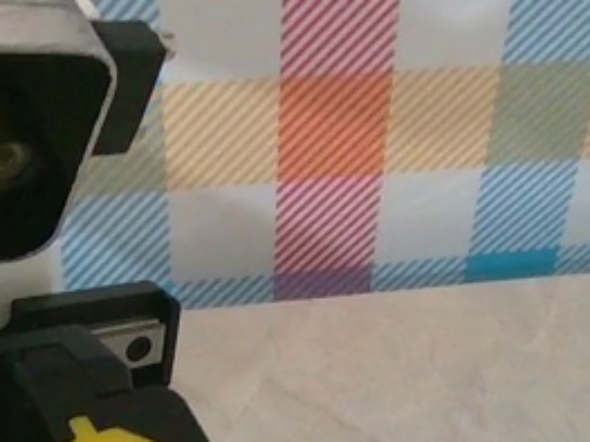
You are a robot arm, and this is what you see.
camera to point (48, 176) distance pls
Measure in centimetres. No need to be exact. 13
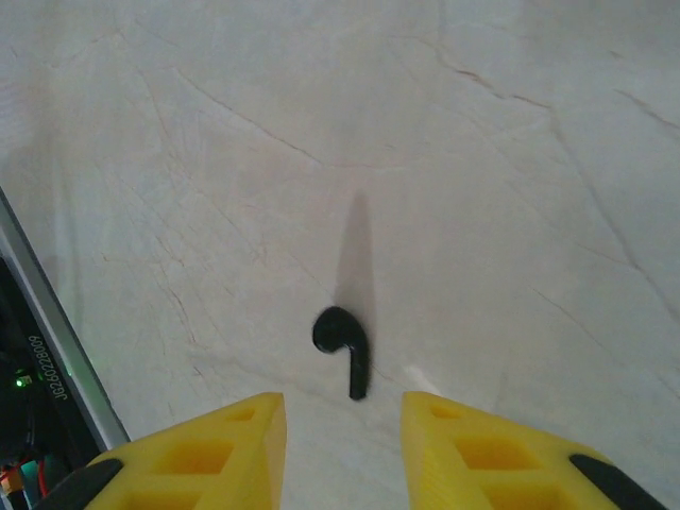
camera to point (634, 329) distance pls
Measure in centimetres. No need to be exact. 10
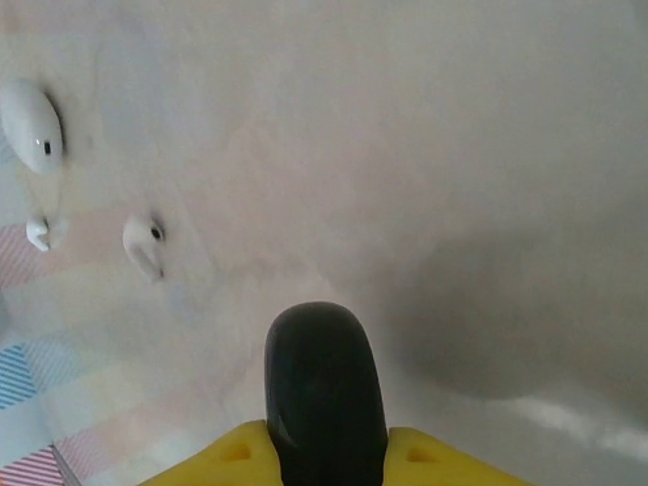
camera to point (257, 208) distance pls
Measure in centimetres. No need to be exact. 16
